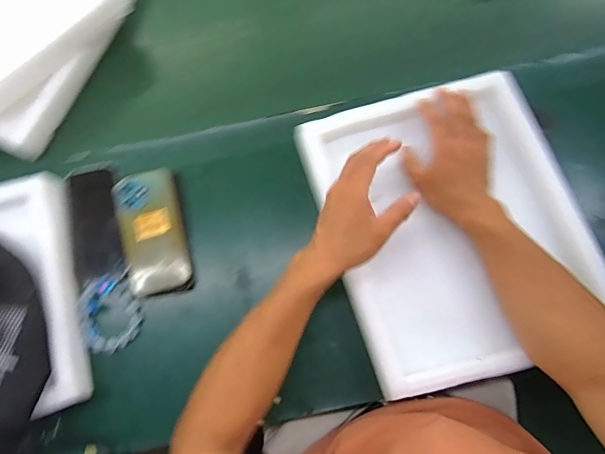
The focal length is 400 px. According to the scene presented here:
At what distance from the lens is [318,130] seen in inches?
20.67

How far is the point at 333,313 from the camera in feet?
1.677

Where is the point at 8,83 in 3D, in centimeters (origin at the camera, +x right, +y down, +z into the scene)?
(-39.6, -19.3, 49.9)

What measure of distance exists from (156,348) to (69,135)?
1.170ft

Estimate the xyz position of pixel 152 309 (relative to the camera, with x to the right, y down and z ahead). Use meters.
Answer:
(-0.195, 0.108, 0.498)

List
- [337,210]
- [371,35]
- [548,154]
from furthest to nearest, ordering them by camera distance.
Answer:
[371,35] → [548,154] → [337,210]

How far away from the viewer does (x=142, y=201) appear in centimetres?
51.2

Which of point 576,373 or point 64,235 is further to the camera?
point 64,235

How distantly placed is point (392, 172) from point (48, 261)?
1.470 feet

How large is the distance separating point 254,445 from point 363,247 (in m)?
0.363

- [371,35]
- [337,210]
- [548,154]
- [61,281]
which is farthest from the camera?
[371,35]

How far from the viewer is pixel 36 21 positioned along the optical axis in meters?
0.538

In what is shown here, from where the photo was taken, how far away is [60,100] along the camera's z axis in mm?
544

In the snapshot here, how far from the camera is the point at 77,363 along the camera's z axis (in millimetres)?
456

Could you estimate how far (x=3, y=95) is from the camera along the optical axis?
0.501m

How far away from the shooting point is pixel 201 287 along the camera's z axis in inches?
20.23

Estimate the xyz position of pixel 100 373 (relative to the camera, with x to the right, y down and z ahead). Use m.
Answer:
(-0.253, 0.184, 0.474)

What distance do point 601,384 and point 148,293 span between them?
49.1 cm

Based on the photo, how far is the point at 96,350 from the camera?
479 mm

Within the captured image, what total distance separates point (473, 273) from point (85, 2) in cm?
64.7

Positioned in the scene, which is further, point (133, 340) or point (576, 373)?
point (133, 340)

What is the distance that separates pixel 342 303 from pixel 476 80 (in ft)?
1.137
